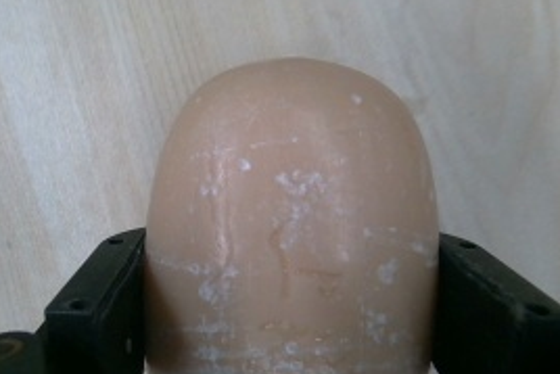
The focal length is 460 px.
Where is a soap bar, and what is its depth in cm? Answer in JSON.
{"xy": [291, 243], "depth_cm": 6.8}
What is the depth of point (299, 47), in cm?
12.8
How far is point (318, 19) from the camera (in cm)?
12.8
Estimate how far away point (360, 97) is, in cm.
7.5
